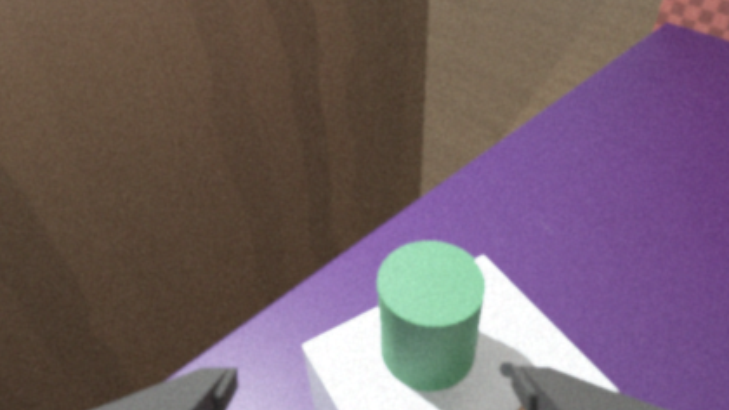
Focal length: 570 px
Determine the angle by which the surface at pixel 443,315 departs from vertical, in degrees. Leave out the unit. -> 89
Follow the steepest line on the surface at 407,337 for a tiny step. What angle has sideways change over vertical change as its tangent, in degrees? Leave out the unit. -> 0
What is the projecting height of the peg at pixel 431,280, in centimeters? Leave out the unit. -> 4.5
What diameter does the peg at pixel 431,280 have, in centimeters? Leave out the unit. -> 4.1
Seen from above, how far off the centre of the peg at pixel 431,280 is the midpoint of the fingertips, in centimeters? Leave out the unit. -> 6.9
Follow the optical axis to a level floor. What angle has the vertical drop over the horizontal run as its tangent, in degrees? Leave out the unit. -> 43
